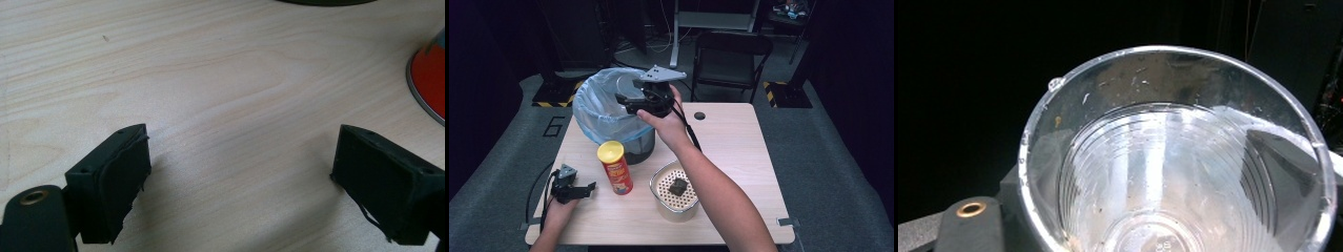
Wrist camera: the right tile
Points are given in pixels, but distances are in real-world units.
Distance between the point at (1113, 7) and the point at (1037, 71) please ~0.373 m
camera to the point at (1233, 166) distance pls Somewhere near 0.116 m.
How far off is the point at (996, 119) from whoever took this picture? It's roughly 1.083 m from the lens.
Tell me which of the point at (1037, 71) and the point at (1220, 24) is more distant from the lens. That's the point at (1220, 24).
Measure the straight-line distance from the point at (1079, 34) to the point at (1220, 24). approx 0.674 m
